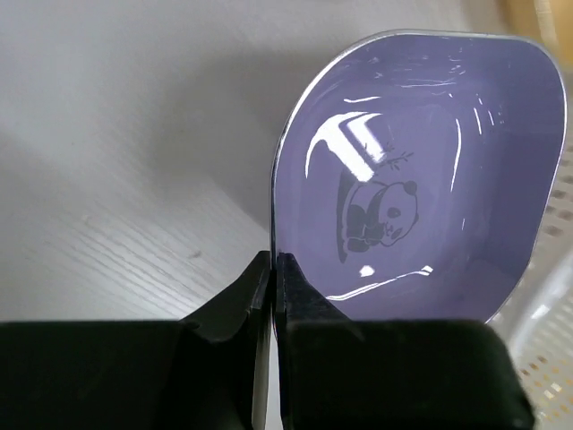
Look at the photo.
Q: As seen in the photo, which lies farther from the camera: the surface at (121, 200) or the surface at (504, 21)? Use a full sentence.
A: Depth comparison of the surface at (121, 200) and the surface at (504, 21): the farther is the surface at (504, 21).
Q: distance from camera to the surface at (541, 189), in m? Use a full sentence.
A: The distance between the lens and the surface at (541, 189) is 0.164 m.
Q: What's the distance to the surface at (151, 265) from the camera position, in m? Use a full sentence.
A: Along the camera's viewing axis, the surface at (151, 265) is 0.179 m out.
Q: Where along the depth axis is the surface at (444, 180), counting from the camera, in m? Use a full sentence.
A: The z-distance from the camera to the surface at (444, 180) is 0.169 m.
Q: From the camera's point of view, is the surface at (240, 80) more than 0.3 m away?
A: No
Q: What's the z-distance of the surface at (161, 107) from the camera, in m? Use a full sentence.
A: Seen from the camera, the surface at (161, 107) lies at a depth of 0.157 m.
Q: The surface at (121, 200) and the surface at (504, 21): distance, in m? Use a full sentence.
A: The direct distance between the surface at (121, 200) and the surface at (504, 21) works out to 0.253 m.
